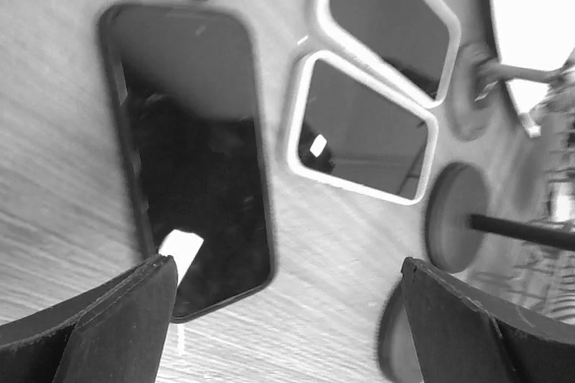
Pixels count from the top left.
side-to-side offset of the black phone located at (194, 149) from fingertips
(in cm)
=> left: 4.9 centimeters
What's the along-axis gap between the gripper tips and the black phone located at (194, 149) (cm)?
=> 7.2 centimeters
